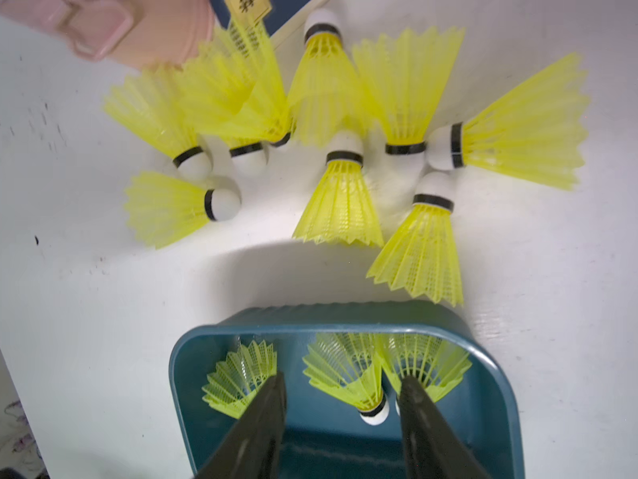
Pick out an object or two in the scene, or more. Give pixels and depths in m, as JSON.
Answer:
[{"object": "shuttlecocks", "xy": [340, 206], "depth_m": 0.173}]

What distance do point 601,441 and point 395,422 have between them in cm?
14.4

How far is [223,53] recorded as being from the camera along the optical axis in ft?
0.568

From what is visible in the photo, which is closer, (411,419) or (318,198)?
(411,419)

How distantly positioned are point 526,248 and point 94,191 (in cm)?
40.8

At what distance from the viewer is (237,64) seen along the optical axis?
0.171m

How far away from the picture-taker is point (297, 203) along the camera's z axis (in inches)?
8.85

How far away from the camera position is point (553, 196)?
164 millimetres

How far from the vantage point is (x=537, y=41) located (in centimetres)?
15.5

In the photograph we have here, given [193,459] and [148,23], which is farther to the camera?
[193,459]

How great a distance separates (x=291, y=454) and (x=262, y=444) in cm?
23.3

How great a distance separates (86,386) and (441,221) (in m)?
0.476

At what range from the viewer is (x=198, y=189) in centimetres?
23.7

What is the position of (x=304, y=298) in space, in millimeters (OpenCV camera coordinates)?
(-12, 49, 239)

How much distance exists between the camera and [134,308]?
0.314 metres

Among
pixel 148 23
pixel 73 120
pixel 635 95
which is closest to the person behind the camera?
pixel 635 95

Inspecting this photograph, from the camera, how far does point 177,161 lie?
23.0 centimetres

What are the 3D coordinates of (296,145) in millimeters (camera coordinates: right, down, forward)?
(-17, -70, 217)
